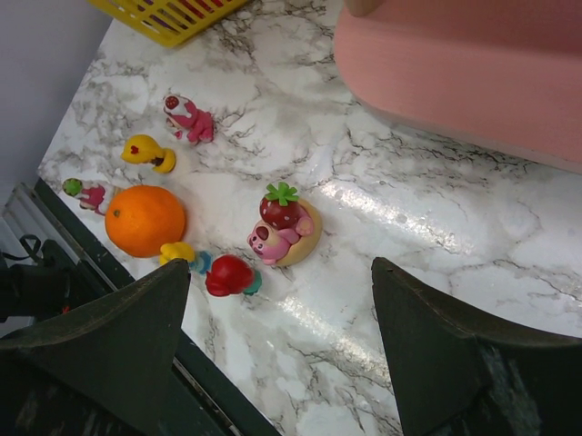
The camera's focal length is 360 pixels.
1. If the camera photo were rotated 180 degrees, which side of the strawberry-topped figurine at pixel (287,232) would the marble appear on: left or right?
Left.
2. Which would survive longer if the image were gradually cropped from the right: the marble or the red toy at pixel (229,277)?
The red toy.
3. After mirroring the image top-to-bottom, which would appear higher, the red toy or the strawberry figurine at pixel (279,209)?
The red toy.
